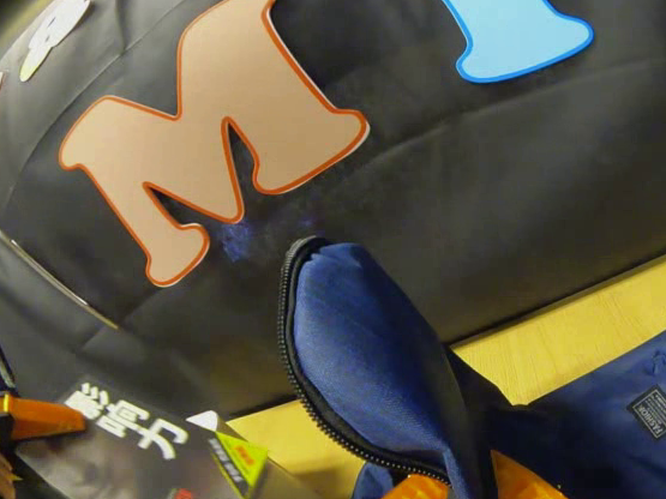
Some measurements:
- point 221,226 camera range: 44.0 cm
- point 247,302 camera distance: 48.8 cm
- point 441,169 range from camera: 37.5 cm
- point 624,145 depth: 31.6 cm
- point 262,230 depth value: 43.5 cm
- point 520,148 z distance from camera: 34.8 cm
